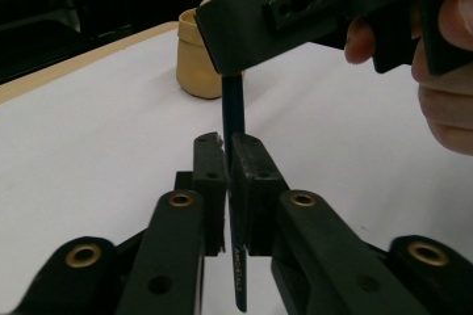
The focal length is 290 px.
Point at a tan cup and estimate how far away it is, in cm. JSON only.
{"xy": [199, 80], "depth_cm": 30.5}
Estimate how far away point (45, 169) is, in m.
0.249
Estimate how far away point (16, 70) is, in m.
0.961
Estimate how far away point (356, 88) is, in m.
0.331
